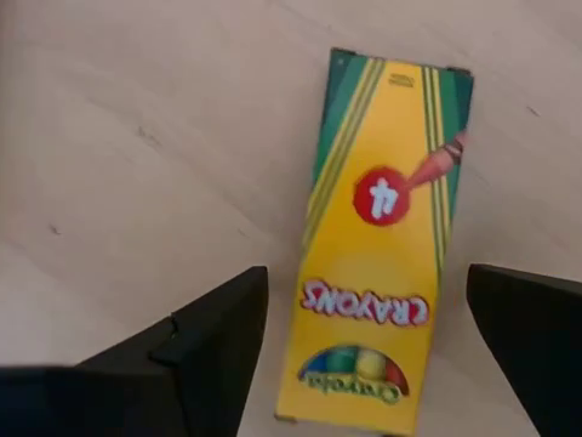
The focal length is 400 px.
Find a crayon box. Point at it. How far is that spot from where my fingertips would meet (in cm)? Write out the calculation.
Where the fingertips would meet: at (373, 284), depth ≈ 10.9 cm
Crayon box: at (381, 237), depth ≈ 9.9 cm
Ahead = object depth - fingertip depth = 9.9 - 10.9 = -1.0 cm
Right of the fingertips ≈ 0.1 cm
Down from the fingertips ≈ -1.4 cm
Straight-line distance = √(ahead² + right² + down²) = √((-1.0)² + 0.1² + (-1.4)²) = 1.7 cm
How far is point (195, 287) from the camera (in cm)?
11.6
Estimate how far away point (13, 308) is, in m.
0.12
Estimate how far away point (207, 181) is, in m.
0.11
